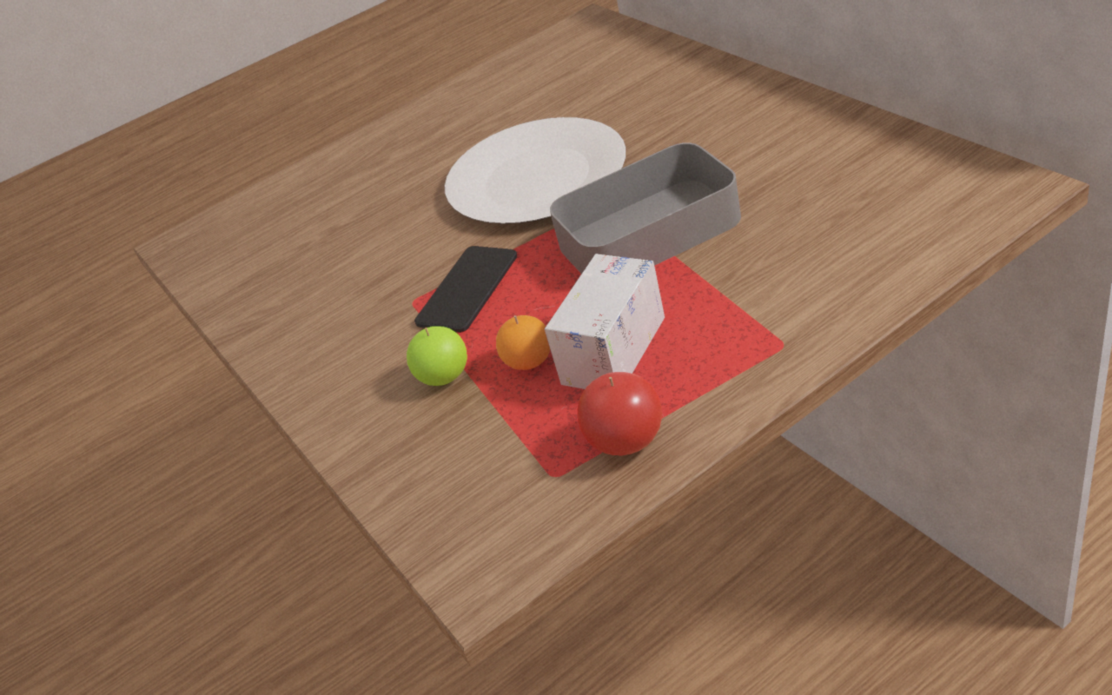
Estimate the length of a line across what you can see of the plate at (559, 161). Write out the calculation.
Actual size ≈ 24.9 cm
Edge pixels: (447, 199), (623, 140)
Size in the image = √((623 − 447)² + (199 − 140)²) = 186 px
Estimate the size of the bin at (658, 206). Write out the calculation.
Actual size ≈ 22.6 cm
Edge pixels: (561, 251), (733, 173)
Size in the image = √((733 − 561)² + (251 − 173)²) = 189 px
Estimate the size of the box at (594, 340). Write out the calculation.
Actual size ≈ 15.8 cm
Edge pixels: (564, 385), (649, 261)
Size in the image = √((649 − 564)² + (385 − 261)²) = 150 px
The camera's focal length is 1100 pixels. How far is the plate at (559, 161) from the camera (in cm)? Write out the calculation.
Distance = focal length × actual size / size in the image = 1100 × 24.9 / 186 = 147.3 cm
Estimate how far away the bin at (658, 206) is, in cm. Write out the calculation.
Distance = focal length × actual size / size in the image = 1100 × 22.6 / 189 = 131.5 cm
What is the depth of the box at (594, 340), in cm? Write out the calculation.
Distance = focal length × actual size / size in the image = 1100 × 15.8 / 150 = 115.9 cm
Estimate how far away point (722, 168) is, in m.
1.312
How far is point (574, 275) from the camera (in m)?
1.305
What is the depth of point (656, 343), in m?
1.183
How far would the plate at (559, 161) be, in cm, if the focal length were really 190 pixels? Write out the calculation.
Distance = focal length × actual size / size in the image = 190 × 24.9 / 186 = 25.4 cm
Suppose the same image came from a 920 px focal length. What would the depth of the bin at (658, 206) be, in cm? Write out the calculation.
Distance = focal length × actual size / size in the image = 920 × 22.6 / 189 = 110.0 cm
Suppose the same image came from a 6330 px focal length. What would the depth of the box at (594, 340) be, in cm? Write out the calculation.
Distance = focal length × actual size / size in the image = 6330 × 15.8 / 150 = 666.8 cm
